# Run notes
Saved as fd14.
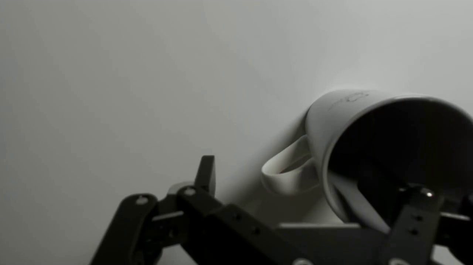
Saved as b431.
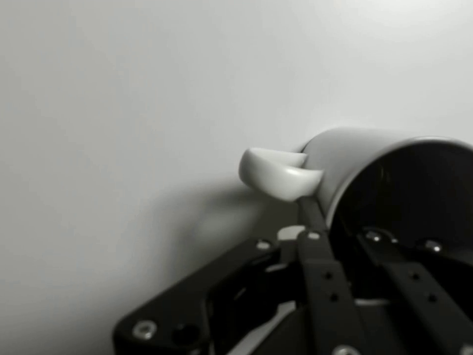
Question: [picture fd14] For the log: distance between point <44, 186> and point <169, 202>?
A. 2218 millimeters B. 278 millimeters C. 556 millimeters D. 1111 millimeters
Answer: B. 278 millimeters

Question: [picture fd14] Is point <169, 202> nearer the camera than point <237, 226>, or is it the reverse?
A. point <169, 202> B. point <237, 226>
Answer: B. point <237, 226>

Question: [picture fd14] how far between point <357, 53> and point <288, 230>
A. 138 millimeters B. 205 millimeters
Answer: B. 205 millimeters

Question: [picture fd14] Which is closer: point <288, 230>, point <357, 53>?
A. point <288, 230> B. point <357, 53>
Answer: A. point <288, 230>

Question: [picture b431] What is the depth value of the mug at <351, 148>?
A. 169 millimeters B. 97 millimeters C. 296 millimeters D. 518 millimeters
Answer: A. 169 millimeters

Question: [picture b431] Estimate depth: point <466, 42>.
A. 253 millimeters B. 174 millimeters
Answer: A. 253 millimeters

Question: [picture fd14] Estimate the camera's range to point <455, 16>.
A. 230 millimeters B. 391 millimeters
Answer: A. 230 millimeters

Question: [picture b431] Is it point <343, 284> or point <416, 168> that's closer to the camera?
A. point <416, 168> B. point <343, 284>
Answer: B. point <343, 284>

